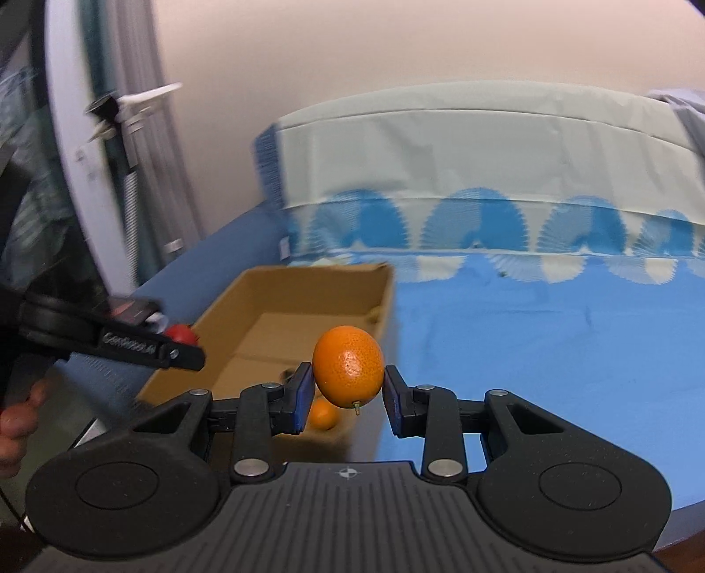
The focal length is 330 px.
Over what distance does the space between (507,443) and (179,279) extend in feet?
2.05

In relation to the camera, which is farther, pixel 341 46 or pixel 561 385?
pixel 341 46

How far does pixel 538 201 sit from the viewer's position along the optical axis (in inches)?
26.64

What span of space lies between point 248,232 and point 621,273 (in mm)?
905

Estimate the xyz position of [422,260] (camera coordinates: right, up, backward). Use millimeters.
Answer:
(172, 81, -766)

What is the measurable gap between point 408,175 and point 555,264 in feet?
1.34

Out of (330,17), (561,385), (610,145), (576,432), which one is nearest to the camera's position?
(576,432)

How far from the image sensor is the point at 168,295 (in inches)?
20.43

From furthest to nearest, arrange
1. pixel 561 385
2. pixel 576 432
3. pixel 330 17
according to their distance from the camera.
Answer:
1. pixel 330 17
2. pixel 561 385
3. pixel 576 432

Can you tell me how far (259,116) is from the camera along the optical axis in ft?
3.03

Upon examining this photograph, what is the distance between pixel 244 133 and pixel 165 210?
0.36 metres

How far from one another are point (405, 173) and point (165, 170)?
2.688 ft

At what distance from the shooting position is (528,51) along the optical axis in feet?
2.00

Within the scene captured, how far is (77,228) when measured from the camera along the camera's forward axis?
2.908 ft

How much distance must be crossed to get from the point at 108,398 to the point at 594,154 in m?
1.07

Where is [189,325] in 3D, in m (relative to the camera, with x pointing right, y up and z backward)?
(-0.256, -0.048, -0.483)

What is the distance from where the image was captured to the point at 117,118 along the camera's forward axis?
0.64 metres

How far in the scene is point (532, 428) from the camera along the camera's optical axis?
0.07 meters

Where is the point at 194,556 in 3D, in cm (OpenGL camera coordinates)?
(-2.2, -3.8, -3.2)

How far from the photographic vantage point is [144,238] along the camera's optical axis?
899 mm

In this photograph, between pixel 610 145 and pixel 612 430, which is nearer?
pixel 612 430

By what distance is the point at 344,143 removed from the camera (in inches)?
29.68

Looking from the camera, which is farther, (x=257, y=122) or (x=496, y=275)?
(x=257, y=122)
